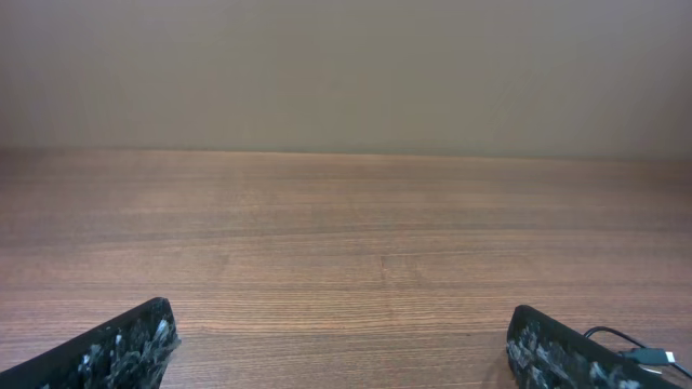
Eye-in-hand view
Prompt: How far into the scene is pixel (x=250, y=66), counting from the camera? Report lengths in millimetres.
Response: ~546 millimetres

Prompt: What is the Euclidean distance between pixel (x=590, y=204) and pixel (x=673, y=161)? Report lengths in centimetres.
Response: ~33.3 centimetres

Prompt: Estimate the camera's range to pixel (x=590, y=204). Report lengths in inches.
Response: ~20.2 inches

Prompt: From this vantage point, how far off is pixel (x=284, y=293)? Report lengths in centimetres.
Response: ~33.1 centimetres

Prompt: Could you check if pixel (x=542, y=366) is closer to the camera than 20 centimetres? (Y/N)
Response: Y

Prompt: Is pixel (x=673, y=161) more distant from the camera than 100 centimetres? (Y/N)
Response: N

